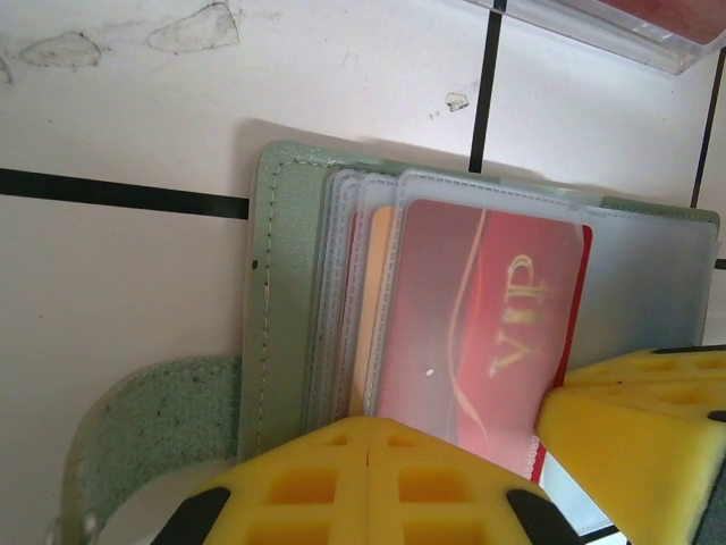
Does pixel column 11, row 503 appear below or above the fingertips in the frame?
Below.
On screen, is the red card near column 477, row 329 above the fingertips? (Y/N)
Y.
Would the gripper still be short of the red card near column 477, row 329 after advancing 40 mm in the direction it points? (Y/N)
N.
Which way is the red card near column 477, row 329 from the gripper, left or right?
Right.
